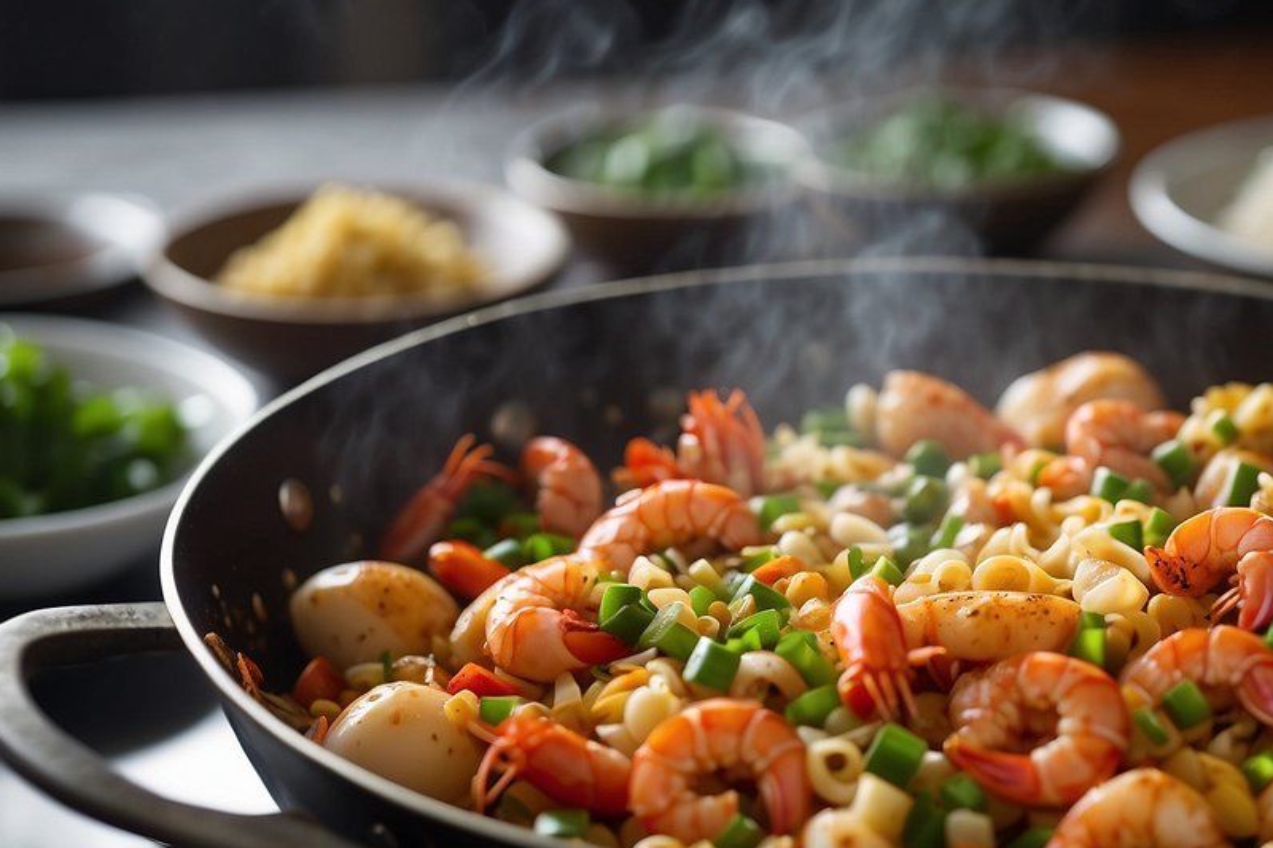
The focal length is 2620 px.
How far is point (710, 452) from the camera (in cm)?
66.9
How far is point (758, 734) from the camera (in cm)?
51.6
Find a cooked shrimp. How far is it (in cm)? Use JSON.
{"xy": [1133, 834], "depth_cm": 49.3}
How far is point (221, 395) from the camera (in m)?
0.85
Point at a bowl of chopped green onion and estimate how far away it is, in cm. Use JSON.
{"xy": [955, 166], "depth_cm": 104.4}
